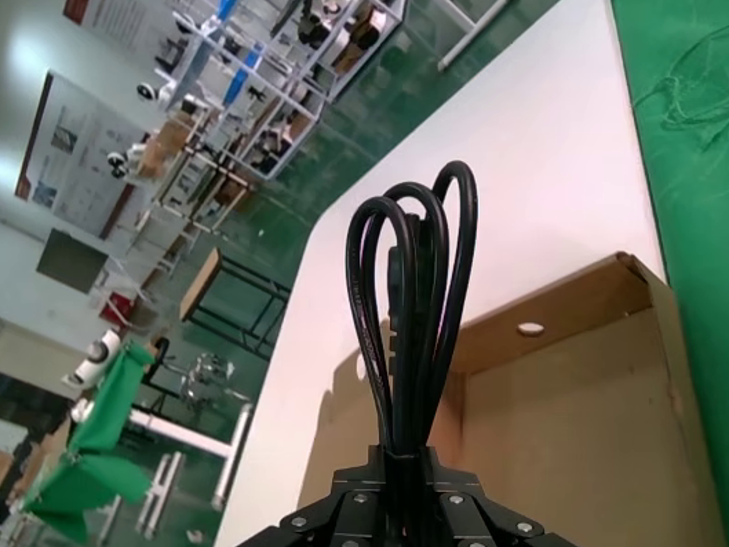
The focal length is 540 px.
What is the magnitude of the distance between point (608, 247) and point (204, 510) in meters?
2.902

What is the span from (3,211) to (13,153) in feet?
2.524

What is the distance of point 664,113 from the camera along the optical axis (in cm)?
39.6

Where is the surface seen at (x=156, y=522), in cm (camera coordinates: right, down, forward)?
(-126.9, 152.3, 328.2)

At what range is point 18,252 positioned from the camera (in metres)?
5.531

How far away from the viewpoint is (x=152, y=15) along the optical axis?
3995 mm

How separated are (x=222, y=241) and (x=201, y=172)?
89.2 cm

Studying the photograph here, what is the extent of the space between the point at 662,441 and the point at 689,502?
1.30 inches

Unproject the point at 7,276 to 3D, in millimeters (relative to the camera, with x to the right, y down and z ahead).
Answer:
(-3567, 28, 5433)

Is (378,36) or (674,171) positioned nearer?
(674,171)

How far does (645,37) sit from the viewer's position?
459 mm

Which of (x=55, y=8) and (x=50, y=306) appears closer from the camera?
(x=55, y=8)

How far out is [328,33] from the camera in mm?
3337

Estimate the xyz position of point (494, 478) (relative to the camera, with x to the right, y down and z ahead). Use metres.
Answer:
(0.086, 0.137, 0.355)

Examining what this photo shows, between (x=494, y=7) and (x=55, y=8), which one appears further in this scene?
(x=55, y=8)

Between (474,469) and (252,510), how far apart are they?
35.3 centimetres

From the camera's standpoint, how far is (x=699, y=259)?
1.039ft

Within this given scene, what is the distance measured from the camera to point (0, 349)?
526.4 cm

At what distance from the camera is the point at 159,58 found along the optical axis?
13.659ft

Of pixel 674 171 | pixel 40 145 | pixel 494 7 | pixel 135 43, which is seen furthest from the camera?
pixel 40 145

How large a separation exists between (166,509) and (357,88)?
116.75 inches

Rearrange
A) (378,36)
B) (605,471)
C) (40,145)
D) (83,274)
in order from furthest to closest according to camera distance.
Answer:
(83,274)
(40,145)
(378,36)
(605,471)

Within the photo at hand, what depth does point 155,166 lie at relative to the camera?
4.261 metres
